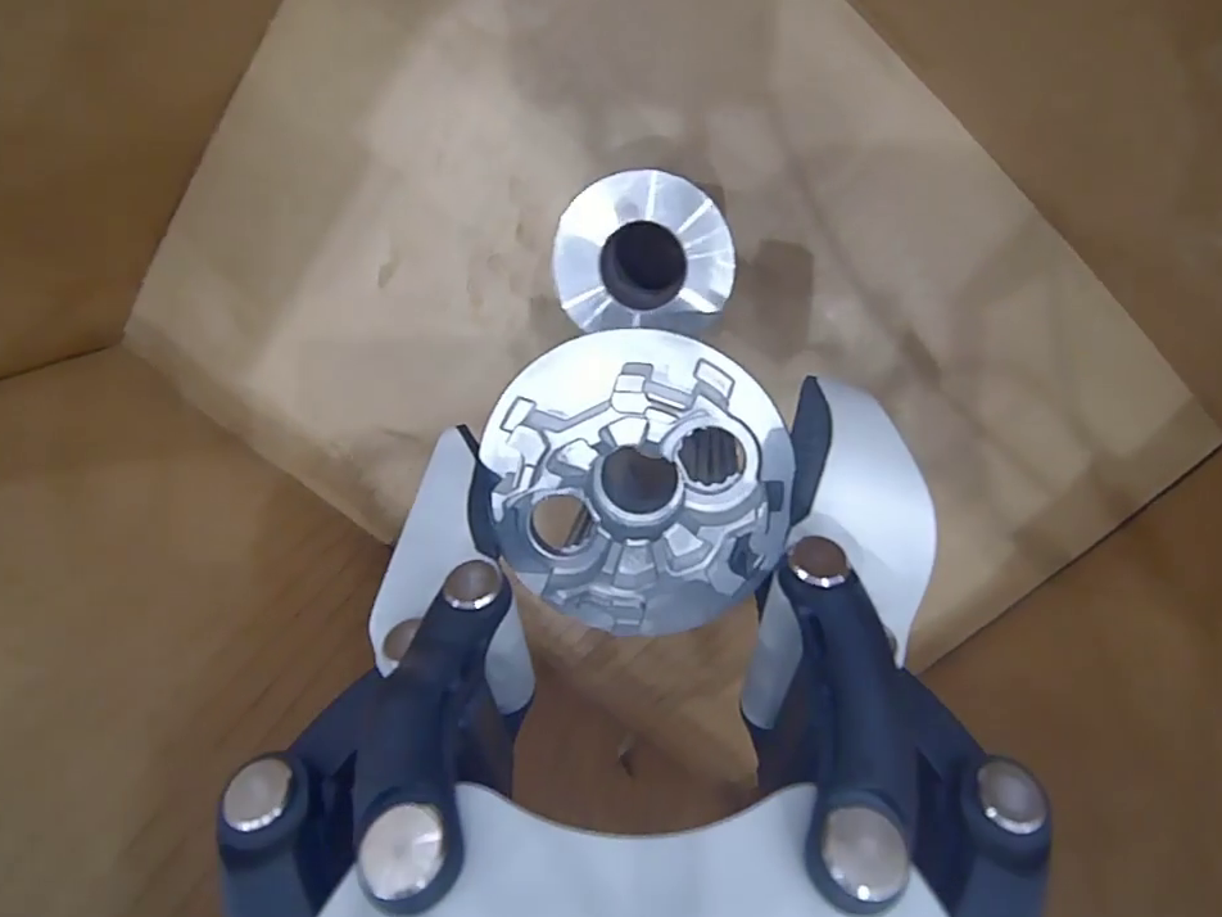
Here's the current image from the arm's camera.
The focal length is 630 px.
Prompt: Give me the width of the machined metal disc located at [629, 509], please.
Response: Around 52 mm.

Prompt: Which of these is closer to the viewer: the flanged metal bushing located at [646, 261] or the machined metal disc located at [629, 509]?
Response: The machined metal disc.

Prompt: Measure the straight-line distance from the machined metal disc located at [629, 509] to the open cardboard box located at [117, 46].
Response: Around 151 mm.

